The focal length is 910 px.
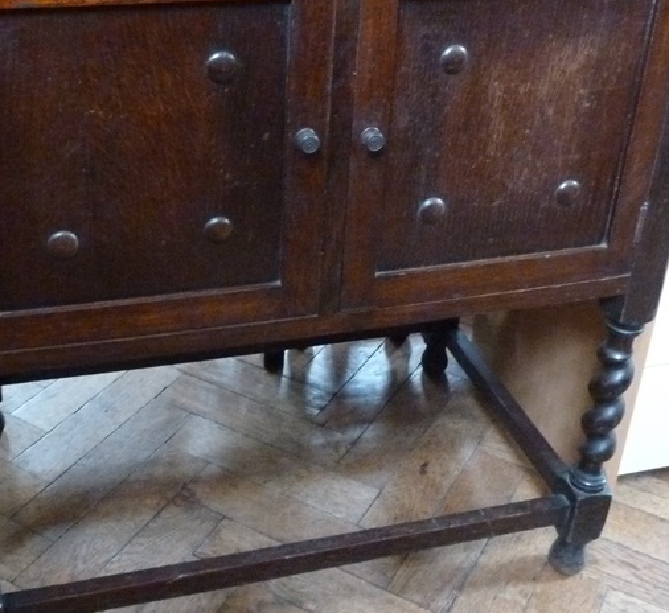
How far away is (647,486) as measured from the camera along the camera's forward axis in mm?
1324

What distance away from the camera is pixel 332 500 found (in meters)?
1.26

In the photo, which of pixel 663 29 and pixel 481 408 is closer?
pixel 663 29

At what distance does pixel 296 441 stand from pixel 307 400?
10 cm

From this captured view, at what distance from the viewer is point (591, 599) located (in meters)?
1.15

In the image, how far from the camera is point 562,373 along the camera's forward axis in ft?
4.21

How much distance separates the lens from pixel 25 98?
27.3 inches

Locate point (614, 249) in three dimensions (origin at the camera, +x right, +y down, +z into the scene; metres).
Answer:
(0.28, -0.06, 0.95)

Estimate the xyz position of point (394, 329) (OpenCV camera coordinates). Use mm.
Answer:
(92, 35, 1428)

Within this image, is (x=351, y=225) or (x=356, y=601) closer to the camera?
(x=351, y=225)

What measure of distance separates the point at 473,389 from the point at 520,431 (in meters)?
0.26

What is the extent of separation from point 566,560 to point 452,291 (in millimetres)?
453

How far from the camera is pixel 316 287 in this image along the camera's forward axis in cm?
86

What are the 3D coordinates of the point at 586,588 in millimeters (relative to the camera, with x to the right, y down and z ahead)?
(306, 342, 1167)

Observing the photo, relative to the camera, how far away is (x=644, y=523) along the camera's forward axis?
49.8 inches

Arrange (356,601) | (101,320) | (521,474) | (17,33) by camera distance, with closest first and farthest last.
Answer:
(17,33), (101,320), (356,601), (521,474)

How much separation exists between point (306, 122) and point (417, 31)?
0.12 metres

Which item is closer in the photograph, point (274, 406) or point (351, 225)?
point (351, 225)

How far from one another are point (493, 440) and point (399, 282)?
1.90 feet

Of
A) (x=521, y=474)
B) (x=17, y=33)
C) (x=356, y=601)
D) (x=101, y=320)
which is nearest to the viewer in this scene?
(x=17, y=33)

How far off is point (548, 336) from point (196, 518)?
1.78 ft

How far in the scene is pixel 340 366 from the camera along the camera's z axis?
1.52m

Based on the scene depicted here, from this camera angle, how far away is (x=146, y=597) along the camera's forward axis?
3.22 ft
